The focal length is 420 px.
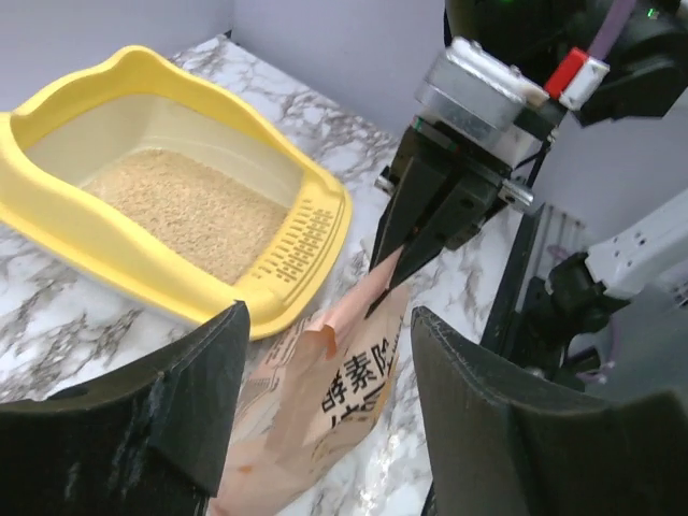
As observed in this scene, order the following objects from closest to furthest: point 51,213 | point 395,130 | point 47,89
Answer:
point 51,213
point 47,89
point 395,130

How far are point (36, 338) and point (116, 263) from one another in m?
0.13

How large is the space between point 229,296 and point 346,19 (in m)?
0.62

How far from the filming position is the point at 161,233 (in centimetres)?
51.6

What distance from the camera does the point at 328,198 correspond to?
1.751ft

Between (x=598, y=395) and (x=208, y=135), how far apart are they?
2.181 ft

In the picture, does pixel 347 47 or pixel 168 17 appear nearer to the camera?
pixel 168 17

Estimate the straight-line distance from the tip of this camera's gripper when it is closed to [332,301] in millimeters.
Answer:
411

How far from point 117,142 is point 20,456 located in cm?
62.0

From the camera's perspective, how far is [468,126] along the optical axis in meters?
0.18

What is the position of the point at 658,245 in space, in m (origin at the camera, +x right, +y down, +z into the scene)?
(0.336, -0.019, 0.448)

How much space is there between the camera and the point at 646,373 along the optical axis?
64.1 centimetres

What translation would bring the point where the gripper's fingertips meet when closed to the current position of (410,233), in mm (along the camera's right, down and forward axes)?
(45, -37, 110)

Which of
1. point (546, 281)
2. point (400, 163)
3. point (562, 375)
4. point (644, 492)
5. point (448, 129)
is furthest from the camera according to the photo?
point (546, 281)

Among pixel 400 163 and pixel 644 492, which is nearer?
pixel 644 492

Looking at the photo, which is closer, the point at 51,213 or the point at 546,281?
the point at 51,213

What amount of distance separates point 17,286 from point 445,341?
512mm

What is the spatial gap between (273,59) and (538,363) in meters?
0.78

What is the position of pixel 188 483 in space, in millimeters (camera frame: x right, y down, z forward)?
(-36, 50, 95)

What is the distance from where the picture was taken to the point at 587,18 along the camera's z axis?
0.760ft

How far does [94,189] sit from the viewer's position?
21.45 inches

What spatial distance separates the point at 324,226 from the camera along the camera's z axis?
19.94 inches

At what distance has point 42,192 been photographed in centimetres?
37.4

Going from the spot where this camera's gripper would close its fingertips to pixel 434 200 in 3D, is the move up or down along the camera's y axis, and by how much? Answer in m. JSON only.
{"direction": "up", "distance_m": 0.055}

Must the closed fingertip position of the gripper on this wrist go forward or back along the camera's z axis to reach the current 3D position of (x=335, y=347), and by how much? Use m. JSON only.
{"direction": "forward", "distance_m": 0.061}

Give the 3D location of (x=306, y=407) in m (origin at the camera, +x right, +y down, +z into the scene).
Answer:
(-0.024, 0.087, 0.252)

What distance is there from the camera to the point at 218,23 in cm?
84.8
